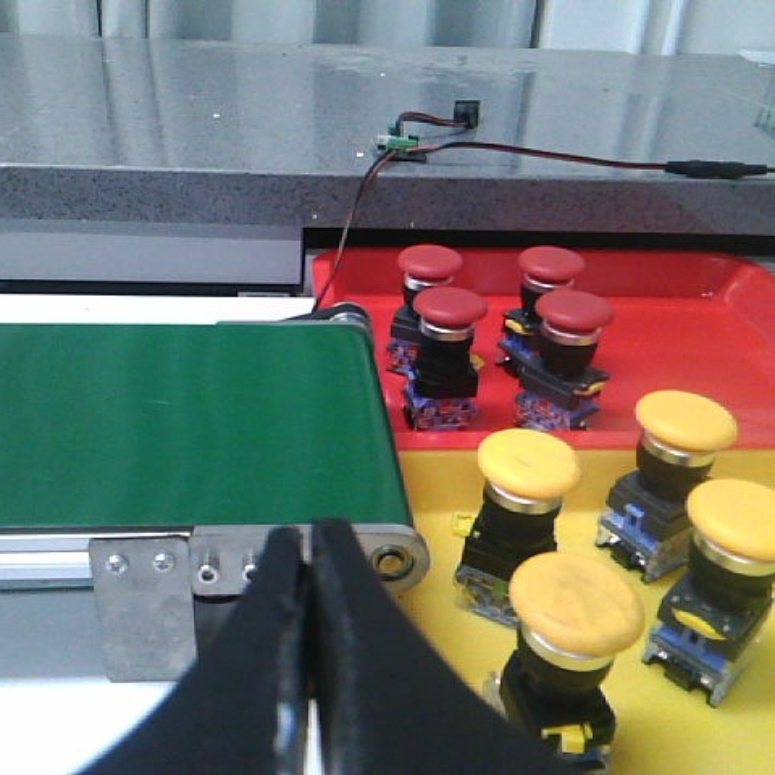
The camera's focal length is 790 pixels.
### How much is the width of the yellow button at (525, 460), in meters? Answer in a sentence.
Edge to edge, the yellow button at (525, 460) spans 0.036 m.

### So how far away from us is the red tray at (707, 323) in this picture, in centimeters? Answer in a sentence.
In this image, the depth of the red tray at (707, 323) is roughly 56.4 cm.

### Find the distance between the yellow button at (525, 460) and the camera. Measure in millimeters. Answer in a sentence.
From the lens, the yellow button at (525, 460) is about 293 mm away.

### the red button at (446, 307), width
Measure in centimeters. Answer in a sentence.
Edge to edge, the red button at (446, 307) spans 3.7 cm.

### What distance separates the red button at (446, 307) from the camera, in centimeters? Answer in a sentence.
The range from the camera to the red button at (446, 307) is 40.4 cm.

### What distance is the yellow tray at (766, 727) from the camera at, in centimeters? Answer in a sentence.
The yellow tray at (766, 727) lies at roughly 28.7 cm from the camera.

